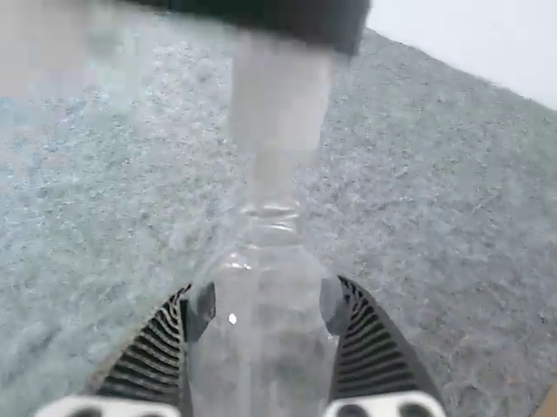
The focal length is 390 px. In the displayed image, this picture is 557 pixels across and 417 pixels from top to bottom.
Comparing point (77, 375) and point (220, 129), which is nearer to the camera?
point (77, 375)

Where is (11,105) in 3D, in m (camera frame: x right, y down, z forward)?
(-0.236, -0.089, 0.337)

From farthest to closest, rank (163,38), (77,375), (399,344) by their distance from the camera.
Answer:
(163,38) > (77,375) > (399,344)

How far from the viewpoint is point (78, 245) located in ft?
0.82

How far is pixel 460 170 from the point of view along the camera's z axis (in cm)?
30.6

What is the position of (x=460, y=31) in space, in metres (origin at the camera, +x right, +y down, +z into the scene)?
(0.168, -0.171, 0.379)

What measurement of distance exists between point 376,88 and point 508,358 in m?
0.25

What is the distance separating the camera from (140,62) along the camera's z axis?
0.38 meters

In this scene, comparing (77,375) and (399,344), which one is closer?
(399,344)

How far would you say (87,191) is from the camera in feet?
0.92

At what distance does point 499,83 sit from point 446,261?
0.22 metres

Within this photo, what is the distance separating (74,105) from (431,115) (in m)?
0.31

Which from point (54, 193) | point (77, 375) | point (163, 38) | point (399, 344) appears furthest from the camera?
point (163, 38)

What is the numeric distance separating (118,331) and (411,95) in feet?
1.02

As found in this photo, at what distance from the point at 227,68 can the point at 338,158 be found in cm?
15.8

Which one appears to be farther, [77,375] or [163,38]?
[163,38]

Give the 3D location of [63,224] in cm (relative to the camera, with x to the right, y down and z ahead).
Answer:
(-14.8, 1.0, 26.1)

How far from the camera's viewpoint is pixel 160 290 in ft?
0.77

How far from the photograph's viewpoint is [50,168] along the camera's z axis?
291mm

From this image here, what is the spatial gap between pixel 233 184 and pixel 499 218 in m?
0.19

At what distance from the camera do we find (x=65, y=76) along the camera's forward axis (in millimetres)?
365

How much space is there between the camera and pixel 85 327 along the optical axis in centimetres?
21.8

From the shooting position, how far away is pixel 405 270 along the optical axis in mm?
249
